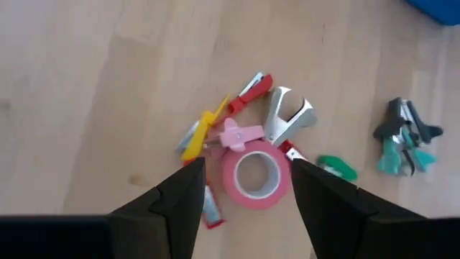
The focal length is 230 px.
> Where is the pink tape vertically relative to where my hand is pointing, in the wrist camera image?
Down 6.9 cm.
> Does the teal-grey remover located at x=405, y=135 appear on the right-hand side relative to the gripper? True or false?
True.
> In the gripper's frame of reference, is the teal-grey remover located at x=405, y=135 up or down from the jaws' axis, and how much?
Down 3.6 cm.
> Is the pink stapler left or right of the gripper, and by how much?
Left 0.4 cm.
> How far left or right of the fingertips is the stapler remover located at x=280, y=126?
Right 3.8 cm.
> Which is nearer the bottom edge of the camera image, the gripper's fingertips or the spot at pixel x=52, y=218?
The spot at pixel x=52, y=218.
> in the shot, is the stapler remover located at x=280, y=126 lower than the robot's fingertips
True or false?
False.
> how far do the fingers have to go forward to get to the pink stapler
7.9 cm.
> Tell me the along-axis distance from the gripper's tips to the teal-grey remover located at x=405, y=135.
13.1 cm.
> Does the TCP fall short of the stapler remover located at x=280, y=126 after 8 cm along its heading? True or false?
True.
